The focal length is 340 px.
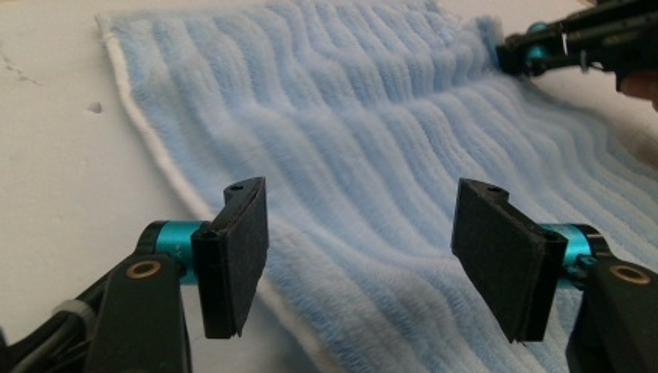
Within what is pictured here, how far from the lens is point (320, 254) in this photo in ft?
0.391

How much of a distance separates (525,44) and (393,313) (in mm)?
239

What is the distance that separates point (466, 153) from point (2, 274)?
0.210m

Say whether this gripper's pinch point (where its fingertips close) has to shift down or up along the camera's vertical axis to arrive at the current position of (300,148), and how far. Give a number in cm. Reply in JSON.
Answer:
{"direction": "up", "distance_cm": 2.5}

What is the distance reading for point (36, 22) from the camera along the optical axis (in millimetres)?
176

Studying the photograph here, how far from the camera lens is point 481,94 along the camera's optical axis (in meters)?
0.235

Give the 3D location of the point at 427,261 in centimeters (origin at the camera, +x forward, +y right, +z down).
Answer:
(12.9, 3.8, 2.9)

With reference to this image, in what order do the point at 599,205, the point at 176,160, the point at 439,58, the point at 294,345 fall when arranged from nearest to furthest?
the point at 294,345 < the point at 176,160 < the point at 599,205 < the point at 439,58

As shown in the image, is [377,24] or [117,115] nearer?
[117,115]

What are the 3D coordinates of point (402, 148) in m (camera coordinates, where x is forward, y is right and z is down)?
(0.180, 0.039, -0.020)

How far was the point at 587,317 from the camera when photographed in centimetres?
6.3

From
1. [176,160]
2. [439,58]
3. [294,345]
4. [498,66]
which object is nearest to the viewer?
[294,345]

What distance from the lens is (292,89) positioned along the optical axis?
0.184 meters

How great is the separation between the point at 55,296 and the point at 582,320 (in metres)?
0.145

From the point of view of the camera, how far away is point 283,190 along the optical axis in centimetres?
14.3

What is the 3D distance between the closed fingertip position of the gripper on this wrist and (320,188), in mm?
41

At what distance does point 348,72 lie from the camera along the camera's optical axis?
19.6cm

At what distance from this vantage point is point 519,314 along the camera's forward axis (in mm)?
69

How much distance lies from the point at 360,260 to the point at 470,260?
4.3 centimetres

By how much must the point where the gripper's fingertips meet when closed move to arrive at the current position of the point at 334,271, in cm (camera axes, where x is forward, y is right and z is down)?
(0.0, -0.8, 2.1)

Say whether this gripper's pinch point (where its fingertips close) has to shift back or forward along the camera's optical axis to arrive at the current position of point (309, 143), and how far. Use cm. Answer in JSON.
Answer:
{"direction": "forward", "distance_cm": 4.9}

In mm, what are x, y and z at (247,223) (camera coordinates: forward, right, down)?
(79, -19, 9)

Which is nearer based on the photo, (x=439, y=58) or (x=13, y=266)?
(x=13, y=266)

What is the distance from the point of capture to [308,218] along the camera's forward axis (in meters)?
0.140

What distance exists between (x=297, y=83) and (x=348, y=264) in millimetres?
111

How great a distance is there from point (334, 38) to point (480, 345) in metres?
0.187
